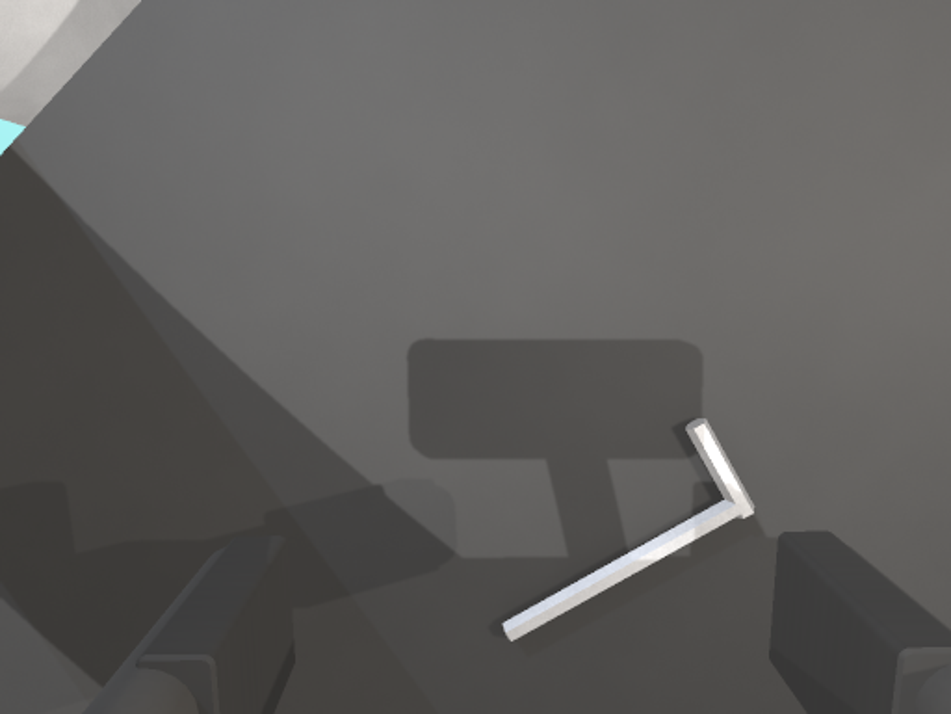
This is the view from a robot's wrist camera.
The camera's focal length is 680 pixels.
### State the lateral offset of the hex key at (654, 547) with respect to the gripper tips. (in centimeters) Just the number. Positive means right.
4.1

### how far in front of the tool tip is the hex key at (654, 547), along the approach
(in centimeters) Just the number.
7.0

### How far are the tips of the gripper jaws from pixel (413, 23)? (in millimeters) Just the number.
144

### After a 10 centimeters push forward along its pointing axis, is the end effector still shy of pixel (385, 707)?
No.

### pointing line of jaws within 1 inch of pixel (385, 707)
No.

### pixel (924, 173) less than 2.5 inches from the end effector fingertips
No.

